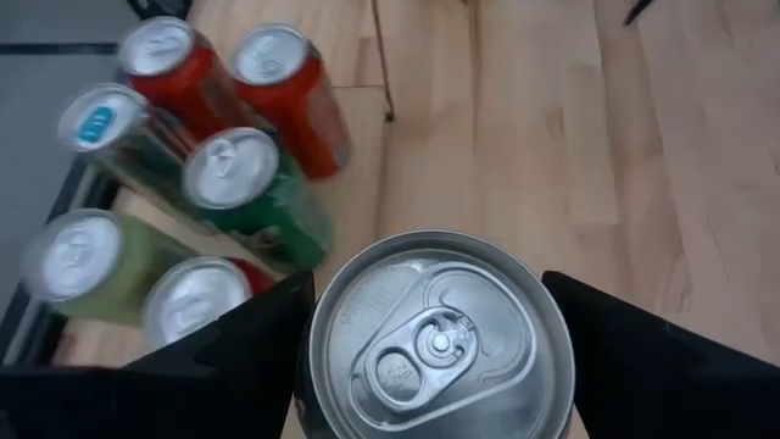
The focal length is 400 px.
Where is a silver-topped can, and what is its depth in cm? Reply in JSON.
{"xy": [245, 184], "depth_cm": 21.6}
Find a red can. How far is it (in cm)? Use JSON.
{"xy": [277, 66], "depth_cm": 25.1}
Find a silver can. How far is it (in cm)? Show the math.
Location: (436, 360)
Edge pixels: (306, 334), (567, 334)
Span in the image = 567 - 306 = 261 px
True span: about 5.5 cm
Distance = focal length * true span / span in the image = 400 * 5.5 / 261 = 8.4 cm
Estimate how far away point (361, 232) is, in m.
0.333
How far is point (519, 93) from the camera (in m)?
0.429
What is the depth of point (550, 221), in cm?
36.8
